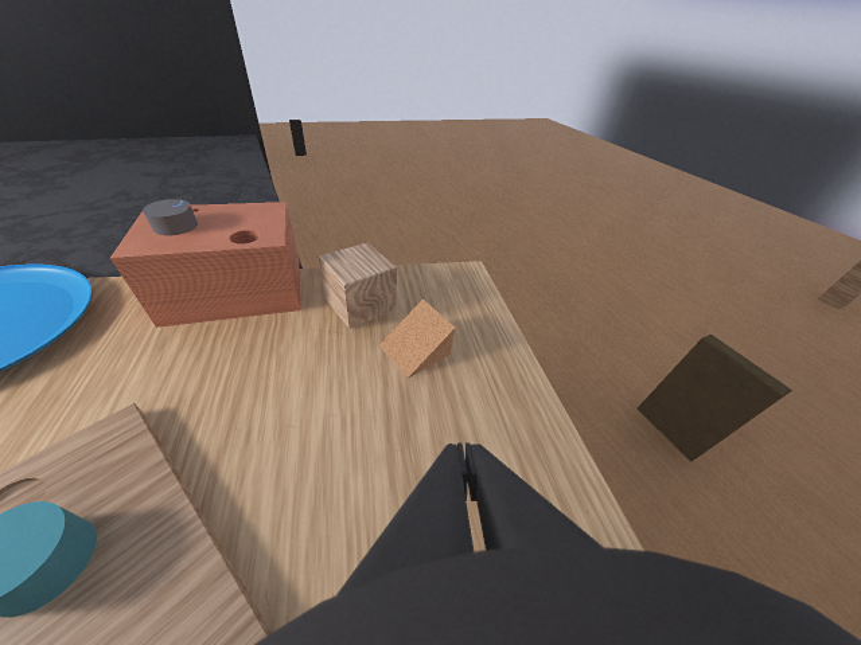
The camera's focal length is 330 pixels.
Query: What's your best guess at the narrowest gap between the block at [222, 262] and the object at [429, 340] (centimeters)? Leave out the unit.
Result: 8.7
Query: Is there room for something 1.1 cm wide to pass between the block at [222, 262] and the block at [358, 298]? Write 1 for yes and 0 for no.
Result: 1
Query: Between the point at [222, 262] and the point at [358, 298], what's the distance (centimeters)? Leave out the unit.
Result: 10.8
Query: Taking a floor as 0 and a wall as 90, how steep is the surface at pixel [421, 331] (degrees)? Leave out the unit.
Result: 35
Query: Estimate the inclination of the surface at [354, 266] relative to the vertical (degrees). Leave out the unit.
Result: 90
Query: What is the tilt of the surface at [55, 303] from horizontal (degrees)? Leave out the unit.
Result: 0
